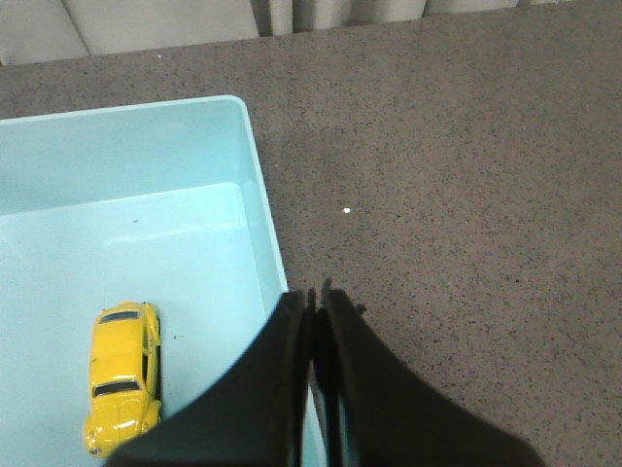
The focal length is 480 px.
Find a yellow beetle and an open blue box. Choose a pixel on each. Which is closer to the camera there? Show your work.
Yellow beetle: at (122, 377), depth ≈ 31.4 cm
Open blue box: at (147, 224), depth ≈ 41.9 cm
Compare the depths: 31.4 < 41.9
Closer to the camera: yellow beetle
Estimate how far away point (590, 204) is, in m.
0.471
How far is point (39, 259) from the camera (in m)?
0.396
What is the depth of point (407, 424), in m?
0.063
